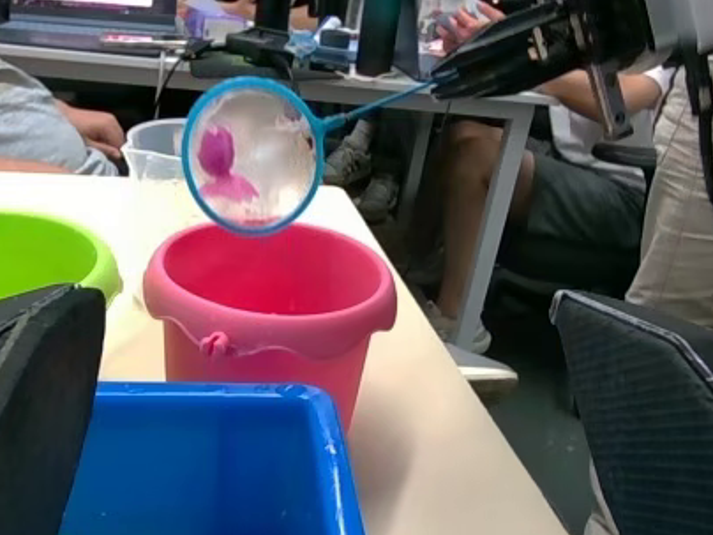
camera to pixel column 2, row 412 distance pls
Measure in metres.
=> 0.061 metres
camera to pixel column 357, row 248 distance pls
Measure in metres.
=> 0.374 metres
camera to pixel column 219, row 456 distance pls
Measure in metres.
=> 0.260 metres
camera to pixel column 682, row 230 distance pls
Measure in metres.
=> 0.894 metres
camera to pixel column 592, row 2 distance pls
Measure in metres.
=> 0.333 metres
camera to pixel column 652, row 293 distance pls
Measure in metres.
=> 0.939 metres
